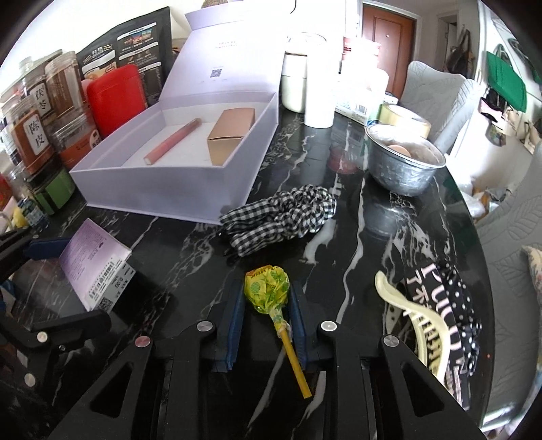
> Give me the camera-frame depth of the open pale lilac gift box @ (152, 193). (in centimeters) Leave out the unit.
16.1
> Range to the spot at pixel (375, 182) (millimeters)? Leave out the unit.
210
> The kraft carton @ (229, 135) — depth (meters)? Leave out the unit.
0.196
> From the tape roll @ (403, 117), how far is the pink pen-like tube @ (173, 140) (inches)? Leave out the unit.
14.6
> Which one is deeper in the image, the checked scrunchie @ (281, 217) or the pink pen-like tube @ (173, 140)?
pink pen-like tube
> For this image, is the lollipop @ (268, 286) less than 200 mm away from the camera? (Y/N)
Y
